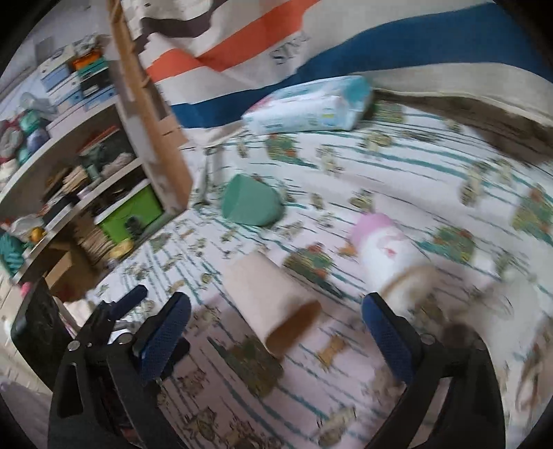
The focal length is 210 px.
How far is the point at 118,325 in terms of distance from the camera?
248 mm

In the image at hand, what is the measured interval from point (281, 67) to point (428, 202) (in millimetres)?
348

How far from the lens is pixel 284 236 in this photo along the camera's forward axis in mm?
351

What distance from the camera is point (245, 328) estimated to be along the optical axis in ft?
0.80

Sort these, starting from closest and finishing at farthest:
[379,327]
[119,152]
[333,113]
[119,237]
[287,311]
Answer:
[379,327], [287,311], [333,113], [119,152], [119,237]

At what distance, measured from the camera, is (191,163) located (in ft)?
2.03

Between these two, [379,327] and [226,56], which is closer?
[379,327]

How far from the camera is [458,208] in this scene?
0.18 meters

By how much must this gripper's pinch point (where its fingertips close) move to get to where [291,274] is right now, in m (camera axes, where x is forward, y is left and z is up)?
(0.164, -0.019, -0.021)

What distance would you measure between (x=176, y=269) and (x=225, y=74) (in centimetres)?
40.0

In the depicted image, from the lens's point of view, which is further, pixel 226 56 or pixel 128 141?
pixel 128 141

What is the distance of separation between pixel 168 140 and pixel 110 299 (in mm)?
1056

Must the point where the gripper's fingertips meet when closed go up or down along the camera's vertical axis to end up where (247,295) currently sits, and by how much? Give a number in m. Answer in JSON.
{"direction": "down", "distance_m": 0.026}

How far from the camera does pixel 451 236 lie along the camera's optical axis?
214 mm

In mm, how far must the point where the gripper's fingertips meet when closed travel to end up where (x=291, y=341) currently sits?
123

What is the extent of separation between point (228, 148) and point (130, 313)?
0.39 meters

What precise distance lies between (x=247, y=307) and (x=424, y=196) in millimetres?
239

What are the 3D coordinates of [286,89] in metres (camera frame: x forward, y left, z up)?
(0.315, -0.018, 0.254)

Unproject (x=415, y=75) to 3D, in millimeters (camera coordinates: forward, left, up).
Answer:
(168, -175, 199)

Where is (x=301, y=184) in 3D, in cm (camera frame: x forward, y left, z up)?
(35.5, -4.2, 8.3)

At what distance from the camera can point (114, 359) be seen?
1.96 inches

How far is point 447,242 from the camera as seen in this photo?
226mm

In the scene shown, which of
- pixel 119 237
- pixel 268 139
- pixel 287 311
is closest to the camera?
pixel 287 311

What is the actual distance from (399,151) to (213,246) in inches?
13.62

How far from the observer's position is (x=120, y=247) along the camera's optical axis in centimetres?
106.3

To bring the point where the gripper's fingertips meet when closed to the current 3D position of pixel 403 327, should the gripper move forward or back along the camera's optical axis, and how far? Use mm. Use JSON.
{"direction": "back", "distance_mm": 56}

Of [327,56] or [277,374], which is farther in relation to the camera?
[327,56]
